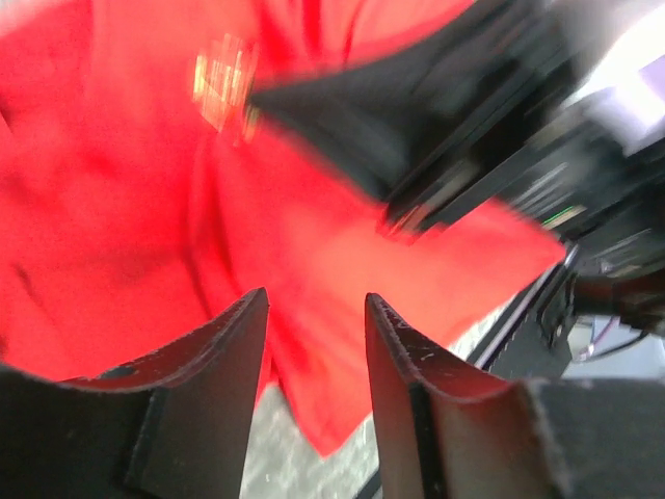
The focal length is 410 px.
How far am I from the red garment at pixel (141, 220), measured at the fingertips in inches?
6.2 inches, roughly.
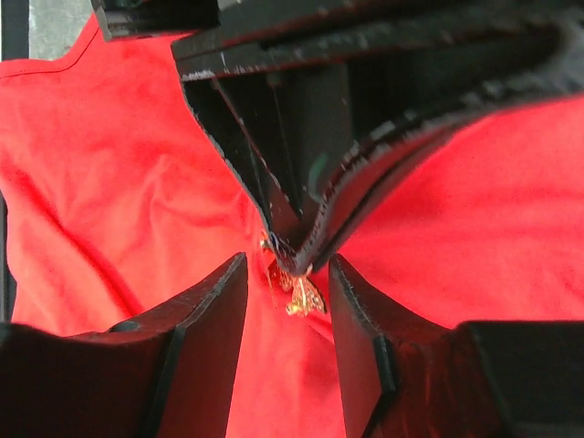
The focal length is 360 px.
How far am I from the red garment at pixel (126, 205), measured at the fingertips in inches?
5.0 inches, roughly.
